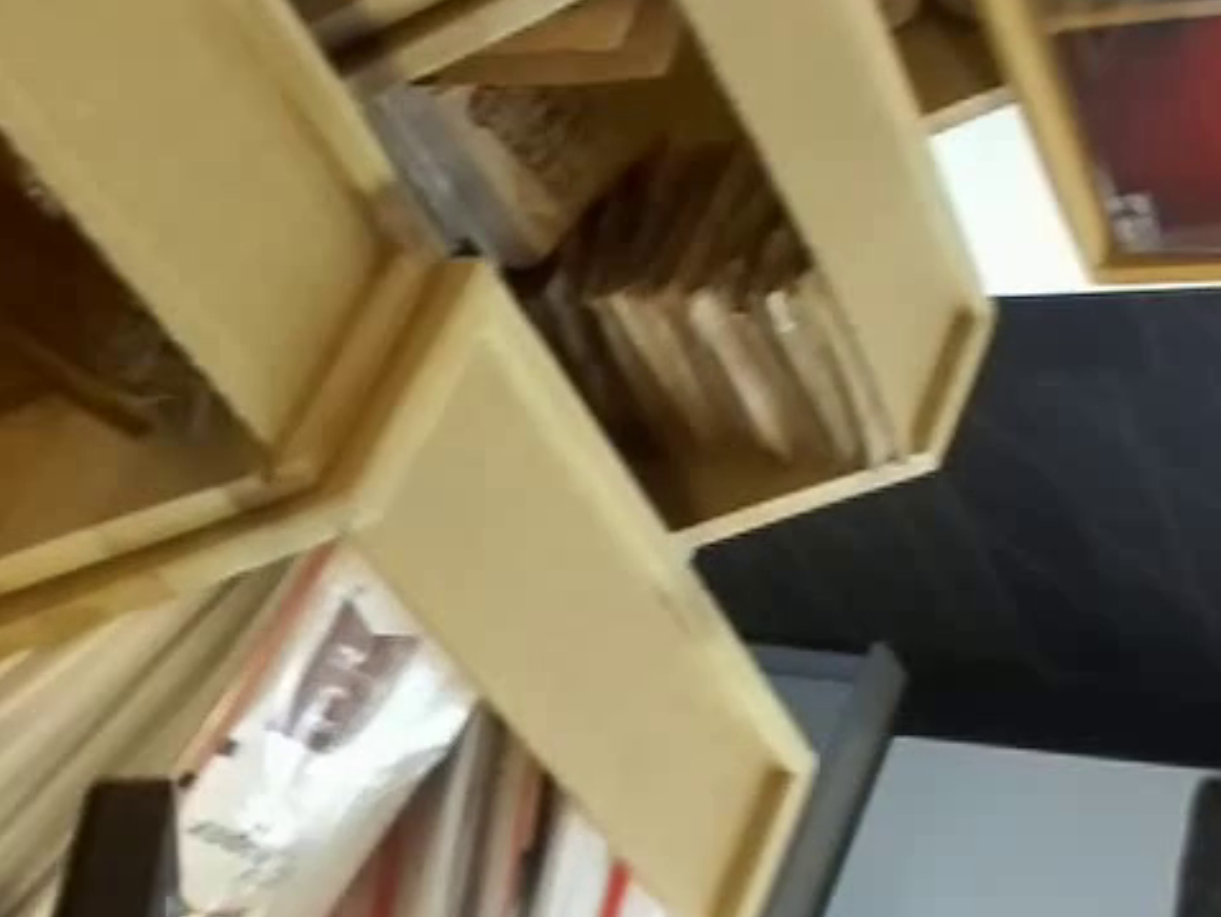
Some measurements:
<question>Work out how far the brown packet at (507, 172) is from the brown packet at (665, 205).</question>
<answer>approx. 1.5 inches</answer>
